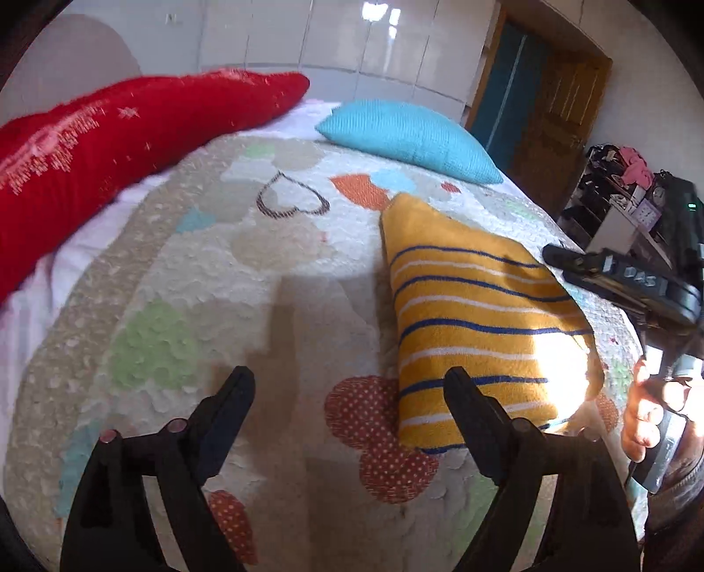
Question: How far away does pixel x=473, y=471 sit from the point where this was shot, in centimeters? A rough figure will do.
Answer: Approximately 15 centimeters.

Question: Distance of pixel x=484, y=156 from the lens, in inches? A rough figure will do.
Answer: It's 20 inches away.

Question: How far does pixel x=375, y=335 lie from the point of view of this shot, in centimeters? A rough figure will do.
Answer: Depth: 22 centimeters.

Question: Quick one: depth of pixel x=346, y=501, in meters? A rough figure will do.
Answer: That's 0.13 meters.

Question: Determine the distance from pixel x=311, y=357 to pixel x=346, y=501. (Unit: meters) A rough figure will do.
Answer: They're about 0.11 meters apart.

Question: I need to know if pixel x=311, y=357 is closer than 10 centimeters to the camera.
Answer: no

